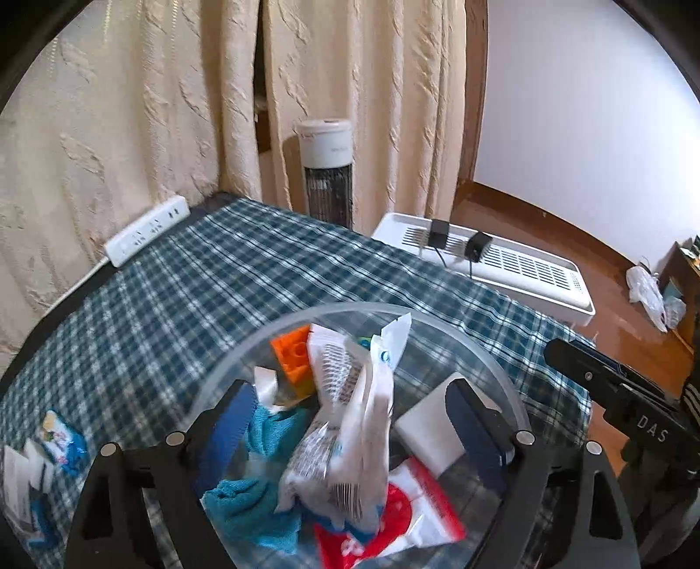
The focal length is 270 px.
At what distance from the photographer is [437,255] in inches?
20.76

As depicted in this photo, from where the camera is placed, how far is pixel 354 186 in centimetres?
62.2

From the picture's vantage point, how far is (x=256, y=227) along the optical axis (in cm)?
37.1

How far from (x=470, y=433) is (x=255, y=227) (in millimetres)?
381

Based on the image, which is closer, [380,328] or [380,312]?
[380,312]

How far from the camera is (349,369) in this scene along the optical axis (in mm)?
150

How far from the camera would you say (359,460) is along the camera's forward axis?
11.2 cm

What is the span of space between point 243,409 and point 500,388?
0.530 feet

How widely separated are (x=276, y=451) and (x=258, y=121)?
59.2 cm

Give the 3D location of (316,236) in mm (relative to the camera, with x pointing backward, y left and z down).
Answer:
(-348, 47, -95)

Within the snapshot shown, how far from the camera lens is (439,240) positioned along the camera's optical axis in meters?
0.536

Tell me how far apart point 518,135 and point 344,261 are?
233.8 cm

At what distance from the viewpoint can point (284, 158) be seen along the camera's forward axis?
1.629 feet

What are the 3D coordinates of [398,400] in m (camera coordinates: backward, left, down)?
(-0.194, -0.035, 0.070)

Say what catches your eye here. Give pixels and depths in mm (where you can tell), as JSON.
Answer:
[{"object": "desk", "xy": [219, 279], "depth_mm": 293}, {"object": "white printed packet", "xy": [345, 433], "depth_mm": 121}, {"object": "teal cloth", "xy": [263, 438], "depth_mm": 137}, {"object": "white block", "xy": [431, 431], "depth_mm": 148}, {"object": "clear plastic bowl", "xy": [503, 380]}, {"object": "red-and-white pack", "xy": [394, 516], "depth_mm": 115}]

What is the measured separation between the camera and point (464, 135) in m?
1.595

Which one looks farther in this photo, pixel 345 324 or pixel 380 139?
pixel 380 139

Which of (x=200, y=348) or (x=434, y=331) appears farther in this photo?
(x=200, y=348)
